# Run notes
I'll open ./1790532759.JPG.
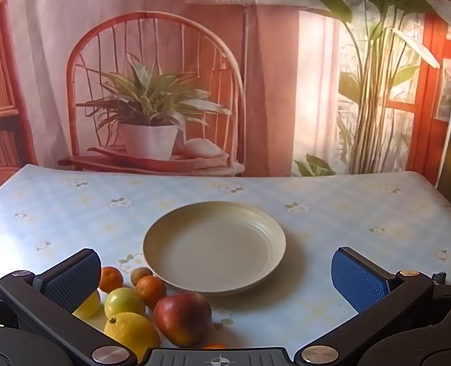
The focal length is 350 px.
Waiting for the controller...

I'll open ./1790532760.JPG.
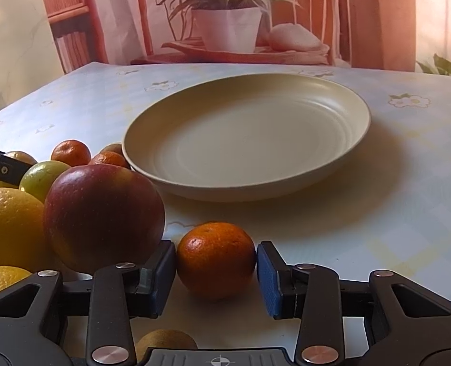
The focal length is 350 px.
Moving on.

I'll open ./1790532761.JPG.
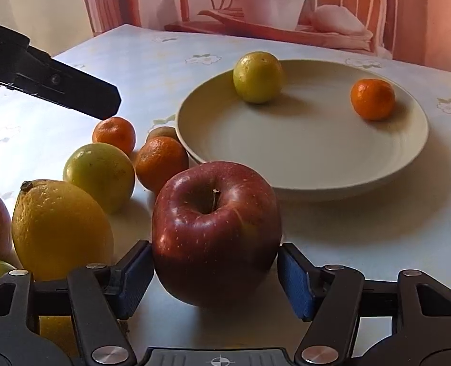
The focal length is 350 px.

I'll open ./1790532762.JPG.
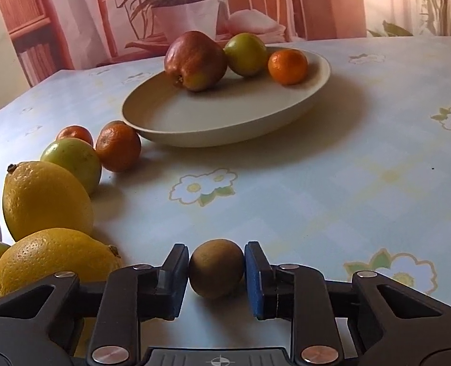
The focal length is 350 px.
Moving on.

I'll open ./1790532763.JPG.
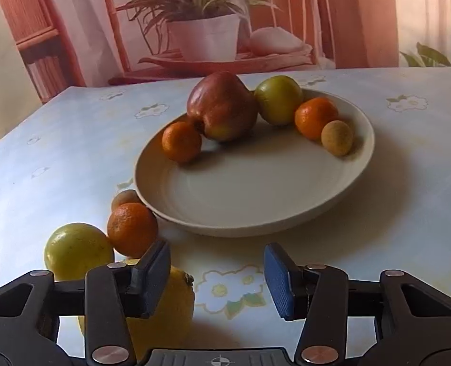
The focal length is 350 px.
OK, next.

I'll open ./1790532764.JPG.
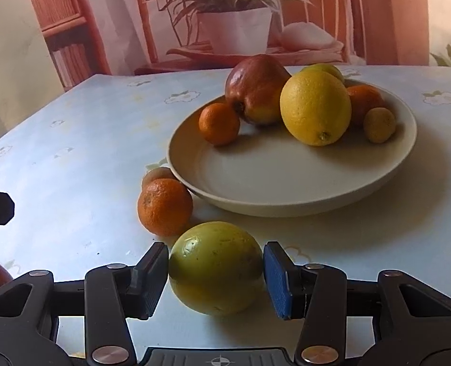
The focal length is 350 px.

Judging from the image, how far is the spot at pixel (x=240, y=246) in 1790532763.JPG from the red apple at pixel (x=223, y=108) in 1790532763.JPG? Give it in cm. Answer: 12.6
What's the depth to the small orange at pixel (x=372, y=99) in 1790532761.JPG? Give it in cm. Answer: 26.6
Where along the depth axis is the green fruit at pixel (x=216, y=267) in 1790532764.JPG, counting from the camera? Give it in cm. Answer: 13.2
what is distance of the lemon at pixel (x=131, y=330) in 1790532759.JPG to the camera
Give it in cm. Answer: 31.6
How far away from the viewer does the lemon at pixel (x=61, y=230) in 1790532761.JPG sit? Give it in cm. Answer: 16.1
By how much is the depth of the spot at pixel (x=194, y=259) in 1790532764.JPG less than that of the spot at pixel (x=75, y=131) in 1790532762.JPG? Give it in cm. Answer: 15.9
